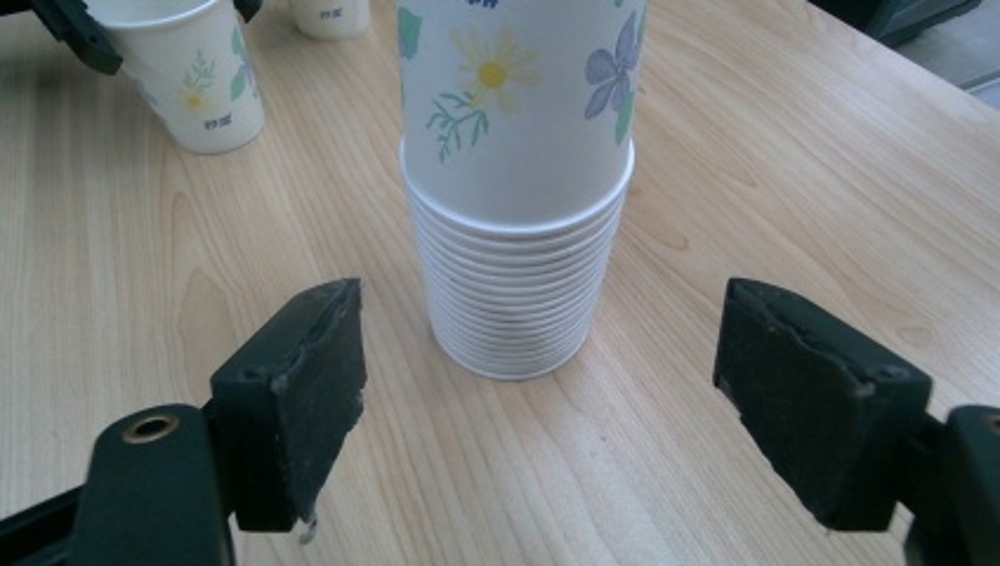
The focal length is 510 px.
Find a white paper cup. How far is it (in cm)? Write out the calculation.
Position in the image: (175, 38)
Edges: (140, 88), (240, 30)
Apparent size = √((240 - 140)² + (88 - 30)²) = 116 px
True size ≈ 5.9 cm
Distance = focal length × true size / apparent size = 510 × 5.9 / 116 = 25.9 cm
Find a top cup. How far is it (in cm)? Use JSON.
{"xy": [520, 64], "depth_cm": 10.8}
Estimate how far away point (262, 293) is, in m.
0.242
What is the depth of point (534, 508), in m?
0.187
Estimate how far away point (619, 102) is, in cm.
12.5
